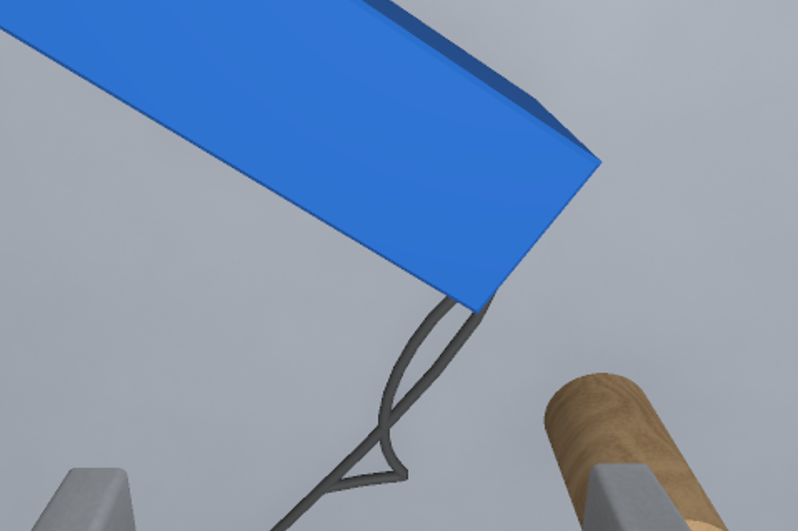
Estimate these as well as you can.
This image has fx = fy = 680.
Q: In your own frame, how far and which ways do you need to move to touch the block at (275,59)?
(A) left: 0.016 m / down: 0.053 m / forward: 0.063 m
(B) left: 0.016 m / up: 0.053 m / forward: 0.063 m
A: B
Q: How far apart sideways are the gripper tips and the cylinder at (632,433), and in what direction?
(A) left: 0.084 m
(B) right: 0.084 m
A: B
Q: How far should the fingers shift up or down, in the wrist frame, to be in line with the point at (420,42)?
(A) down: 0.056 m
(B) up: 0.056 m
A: B
